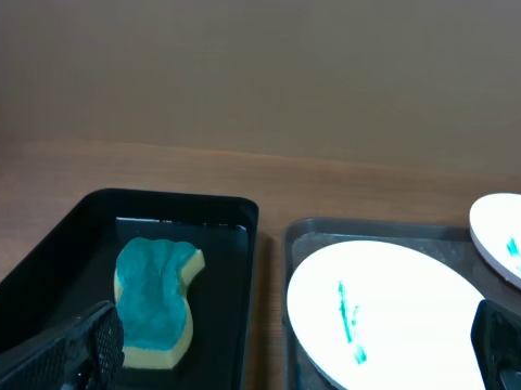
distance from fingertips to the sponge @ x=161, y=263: 24.5 cm
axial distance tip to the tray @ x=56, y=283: 17.7 cm
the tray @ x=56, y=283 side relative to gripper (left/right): left
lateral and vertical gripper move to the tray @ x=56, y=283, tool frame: left 21.7 cm / down 13.7 cm
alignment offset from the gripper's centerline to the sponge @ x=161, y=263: left 11.9 cm / down 11.7 cm
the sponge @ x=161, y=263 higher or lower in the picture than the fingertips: higher
